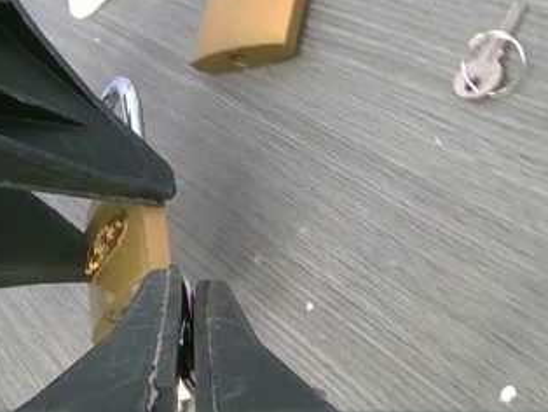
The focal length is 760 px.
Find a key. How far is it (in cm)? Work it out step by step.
Pixel: (484, 74)
Endpoints: (471, 99), (511, 4)
Span in pixels = √((511 - 471)² + (99 - 4)²) = 103 px
Physical span ≈ 4.0 cm
Depth = focal length × physical span / span in pixels = 760 × 4.0 / 103 = 29.5 cm
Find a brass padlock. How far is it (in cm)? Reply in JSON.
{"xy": [257, 0], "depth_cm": 35.2}
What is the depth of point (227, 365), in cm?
9.6
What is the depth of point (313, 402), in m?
0.086
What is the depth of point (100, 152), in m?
0.246
